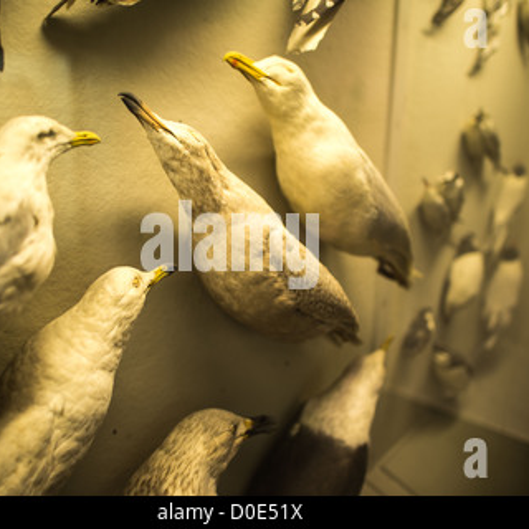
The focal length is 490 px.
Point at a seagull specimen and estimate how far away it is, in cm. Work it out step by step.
Location: (257, 278)
Opposite edges: (124, 93), (336, 341)
Apparent size = √((336 − 124)² + (341 − 93)²) = 326 px
Real size ≈ 50.0 cm
Depth = focal length × real size ÷ apparent size = 490 × 50.0 ÷ 326 = 75.2 cm
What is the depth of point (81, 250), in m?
0.703
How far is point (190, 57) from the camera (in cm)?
77.8
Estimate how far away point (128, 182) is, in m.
0.733
